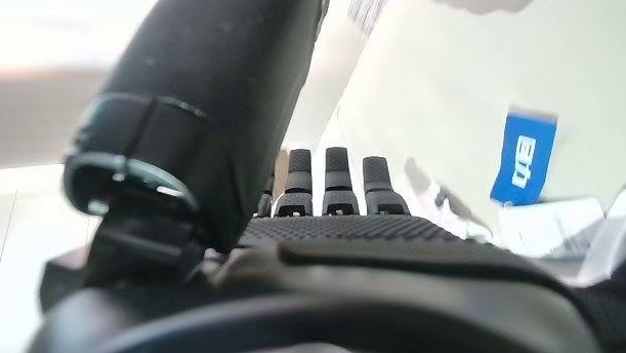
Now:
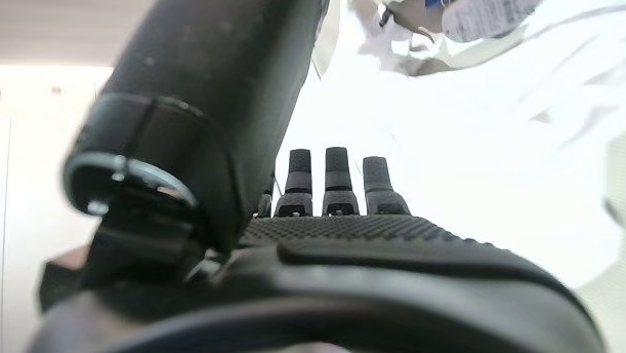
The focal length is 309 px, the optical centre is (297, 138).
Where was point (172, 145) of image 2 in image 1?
on the gripper
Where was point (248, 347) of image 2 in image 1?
on the gripper
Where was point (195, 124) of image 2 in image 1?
on the gripper
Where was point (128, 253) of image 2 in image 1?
on the gripper
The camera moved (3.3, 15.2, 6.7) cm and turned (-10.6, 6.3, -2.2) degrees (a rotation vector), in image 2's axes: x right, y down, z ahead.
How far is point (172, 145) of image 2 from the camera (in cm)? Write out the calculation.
Same point in image 1: it moves with the camera, so can't triangulate
Depth ≈ 5.0 cm
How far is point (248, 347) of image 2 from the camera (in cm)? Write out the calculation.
Same point in image 1: it moves with the camera, so can't triangulate
Depth ≈ 4.9 cm
